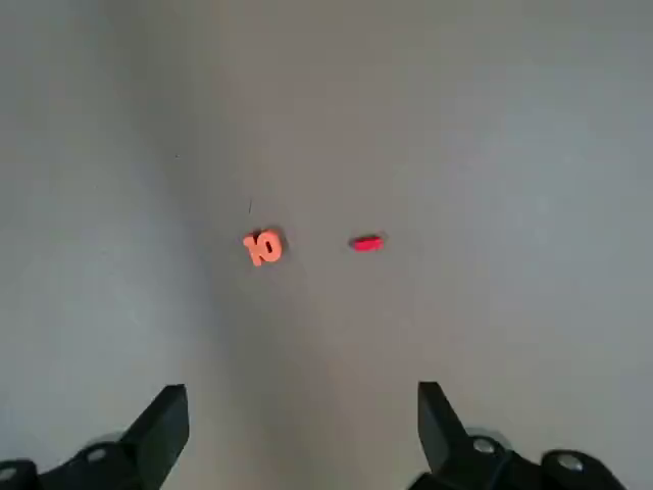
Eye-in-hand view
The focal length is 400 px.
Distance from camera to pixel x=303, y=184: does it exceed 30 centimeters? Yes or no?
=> yes
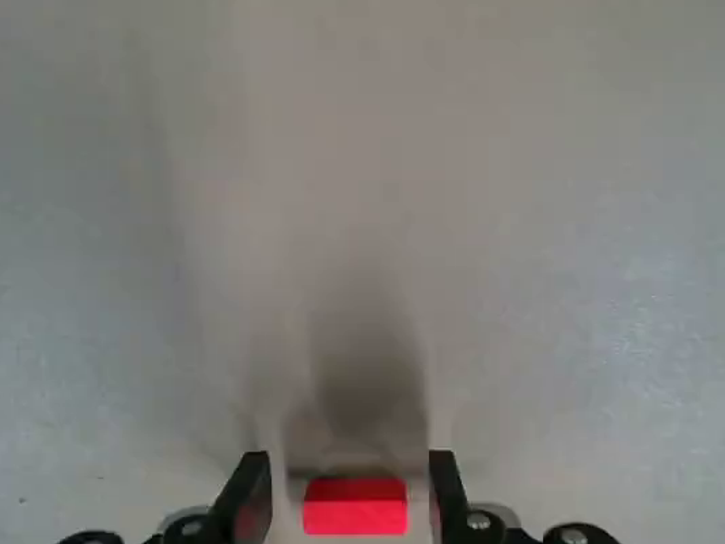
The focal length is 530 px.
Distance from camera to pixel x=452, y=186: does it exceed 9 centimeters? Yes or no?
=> yes
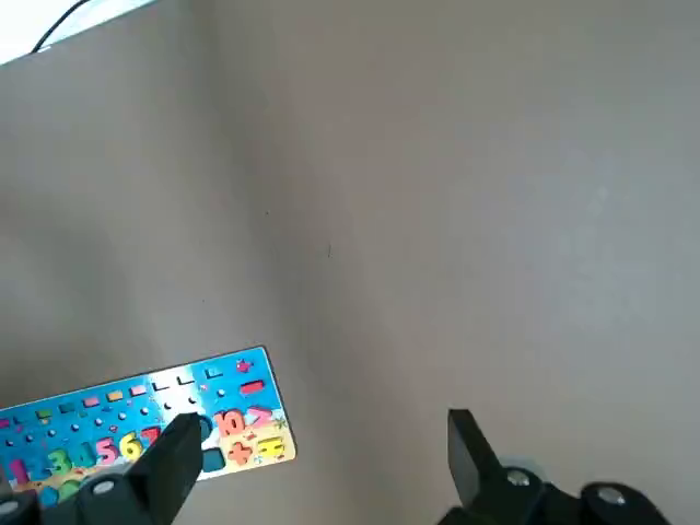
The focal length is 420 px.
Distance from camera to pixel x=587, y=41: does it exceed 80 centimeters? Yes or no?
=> no
